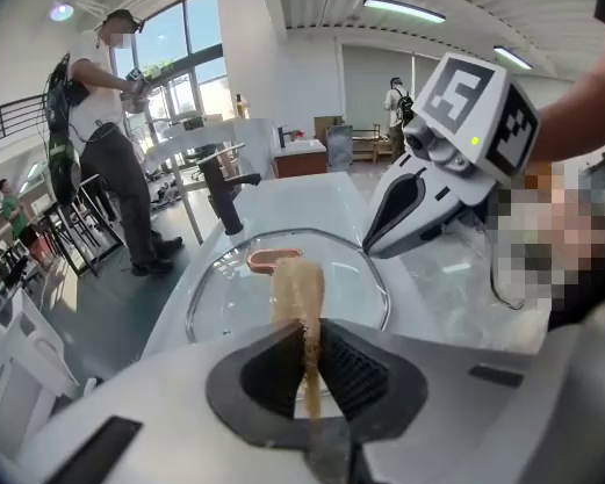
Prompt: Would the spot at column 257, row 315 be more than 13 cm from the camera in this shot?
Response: Yep

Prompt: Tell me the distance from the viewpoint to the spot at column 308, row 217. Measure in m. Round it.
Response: Roughly 0.44 m

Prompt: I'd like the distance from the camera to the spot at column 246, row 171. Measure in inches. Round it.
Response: Roughly 33 in

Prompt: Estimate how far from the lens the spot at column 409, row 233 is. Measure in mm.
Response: Roughly 127 mm

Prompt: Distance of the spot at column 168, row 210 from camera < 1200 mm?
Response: Nope

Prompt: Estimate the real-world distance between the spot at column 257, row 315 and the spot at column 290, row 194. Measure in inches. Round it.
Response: Roughly 16 in

